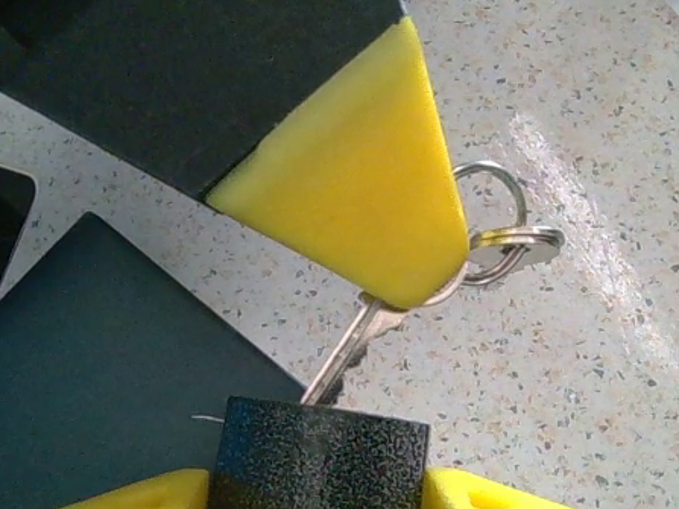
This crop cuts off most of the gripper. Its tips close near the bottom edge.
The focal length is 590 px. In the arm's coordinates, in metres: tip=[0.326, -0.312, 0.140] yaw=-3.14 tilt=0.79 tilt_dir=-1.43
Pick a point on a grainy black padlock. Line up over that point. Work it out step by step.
Grainy black padlock: at (316, 502)
Spot straight below the gripper: (316, 505)
Offset right in the image ≈ 0.002 m
Offset up in the image ≈ 0.000 m
Image right, in the arm's axes = (cos(yaw), sin(yaw)) = (cos(-3.14), sin(-3.14)) = (-1.000, -0.002)
Image up, in the arm's axes = (-sin(yaw), cos(yaw)) = (0.002, -1.000)
Move = offset right × image right + offset up × image up = 0.002 × (-1.000, -0.002) + 0.000 × (0.002, -1.000) = (-0.002, 0.000) m
Goal = tip + move = (0.326, -0.312) + (-0.002, 0.000) = (0.324, -0.312) m
Distance to move = √((-0.002)² + 0.000²) = 0.002 m
Lined up before the move (within 0.02 m)? 0.002 < 0.02, so yes
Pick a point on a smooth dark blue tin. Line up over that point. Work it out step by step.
Smooth dark blue tin: at (81, 380)
Spot straight below the gripper: (316, 505)
Offset right in the image ≈ -0.042 m
Offset up in the image ≈ 0.020 m
Image right, in the arm's axes = (cos(yaw), sin(yaw)) = (cos(-3.14), sin(-3.14)) = (-1.000, -0.002)
Image up, in the arm's axes = (-sin(yaw), cos(yaw)) = (0.002, -1.000)
Move = offset right × image right + offset up × image up = -0.042 × (-1.000, -0.002) + 0.020 × (0.002, -1.000) = (0.042, -0.020) m
Goal = tip + move = (0.326, -0.312) + (0.042, -0.020) = (0.368, -0.332) m
Distance to move = √(0.042² + (-0.020)²) = 0.047 m
Lined up before the move (within 0.02 m)? 0.047 ≥ 0.02, so no
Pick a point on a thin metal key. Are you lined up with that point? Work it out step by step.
Thin metal key: at (347, 353)
Spot straight below the gripper: (316, 505)
Offset right in the image ≈ 0.006 m
Offset up in the image ≈ 0.023 m
Image right, in the arm's axes = (cos(yaw), sin(yaw)) = (cos(-3.14), sin(-3.14)) = (-1.000, -0.002)
Image up, in the arm's axes = (-sin(yaw), cos(yaw)) = (0.002, -1.000)
Move = offset right × image right + offset up × image up = 0.006 × (-1.000, -0.002) + 0.023 × (0.002, -1.000) = (-0.006, -0.023) m
Goal = tip + move = (0.326, -0.312) + (-0.006, -0.023) = (0.320, -0.335) m
Distance to move = √((-0.006)² + (-0.023)²) = 0.024 m
Lined up (within 0.02 m)? 0.024 ≥ 0.02, so no
